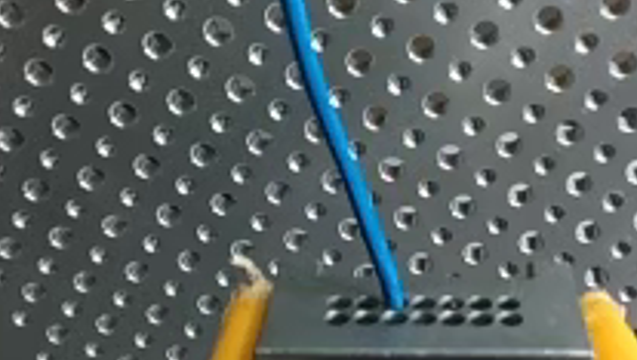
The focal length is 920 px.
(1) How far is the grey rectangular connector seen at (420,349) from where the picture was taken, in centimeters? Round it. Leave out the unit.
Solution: 12
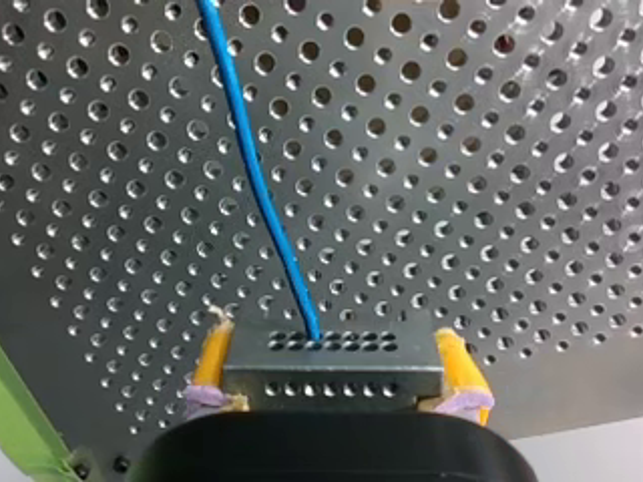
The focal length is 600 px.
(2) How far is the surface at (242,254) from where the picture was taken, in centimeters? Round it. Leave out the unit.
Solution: 31
